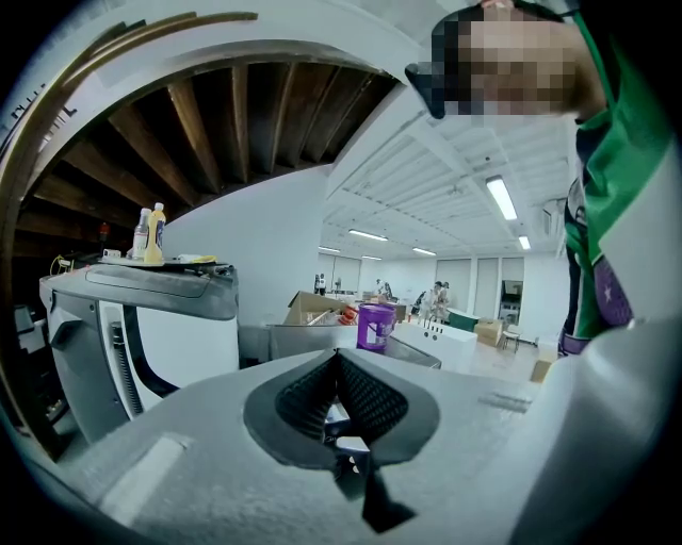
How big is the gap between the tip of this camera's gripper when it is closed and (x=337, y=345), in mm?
586

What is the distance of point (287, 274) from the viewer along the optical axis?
165.0 cm

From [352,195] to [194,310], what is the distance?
9.308 ft

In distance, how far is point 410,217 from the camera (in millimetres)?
3210

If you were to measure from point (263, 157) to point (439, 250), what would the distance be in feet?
18.383

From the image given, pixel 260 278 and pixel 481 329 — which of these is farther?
pixel 481 329

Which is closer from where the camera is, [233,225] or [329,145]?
[233,225]

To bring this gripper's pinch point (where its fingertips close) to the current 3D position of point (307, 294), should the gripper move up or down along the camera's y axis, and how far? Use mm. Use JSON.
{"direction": "down", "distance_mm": 175}

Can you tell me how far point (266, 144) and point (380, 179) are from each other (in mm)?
1712

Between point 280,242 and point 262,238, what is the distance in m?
0.187

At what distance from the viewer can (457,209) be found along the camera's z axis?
2.497 m

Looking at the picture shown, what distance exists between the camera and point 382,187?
7.909 ft

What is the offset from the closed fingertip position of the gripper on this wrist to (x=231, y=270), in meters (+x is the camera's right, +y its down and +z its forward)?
(-0.818, -0.037, 0.991)

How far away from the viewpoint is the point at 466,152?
129.2 cm

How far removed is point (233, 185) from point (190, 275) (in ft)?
4.367

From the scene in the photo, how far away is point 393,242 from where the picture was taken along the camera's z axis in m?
4.738

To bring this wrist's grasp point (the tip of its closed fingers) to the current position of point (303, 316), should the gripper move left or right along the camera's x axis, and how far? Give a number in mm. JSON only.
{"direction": "left", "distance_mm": 313}

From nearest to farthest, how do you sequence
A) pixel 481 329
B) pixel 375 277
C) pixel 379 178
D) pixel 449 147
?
pixel 449 147 < pixel 379 178 < pixel 481 329 < pixel 375 277

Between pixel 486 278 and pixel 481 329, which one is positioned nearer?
pixel 481 329

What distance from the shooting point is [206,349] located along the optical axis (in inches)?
13.41

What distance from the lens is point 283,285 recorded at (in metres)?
1.635

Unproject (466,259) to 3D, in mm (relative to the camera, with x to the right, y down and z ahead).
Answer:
(4336, -324, 4609)

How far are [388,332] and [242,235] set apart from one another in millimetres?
1513

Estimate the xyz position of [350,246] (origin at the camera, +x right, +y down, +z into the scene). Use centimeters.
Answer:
(38.1, -71.1, 505.6)

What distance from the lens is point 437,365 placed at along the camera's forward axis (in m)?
0.491

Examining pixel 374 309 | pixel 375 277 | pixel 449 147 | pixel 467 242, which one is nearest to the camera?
pixel 374 309

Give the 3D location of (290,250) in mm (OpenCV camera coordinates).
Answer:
(-504, -192, 1662)
